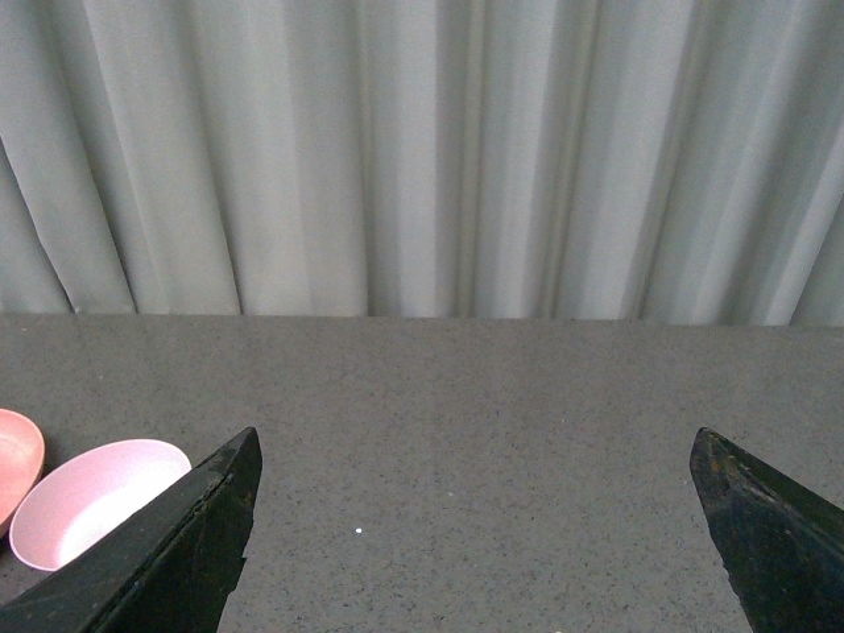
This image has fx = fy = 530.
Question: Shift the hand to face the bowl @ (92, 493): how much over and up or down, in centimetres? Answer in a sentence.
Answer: The offset is 27.9 cm to the left and 26.5 cm down.

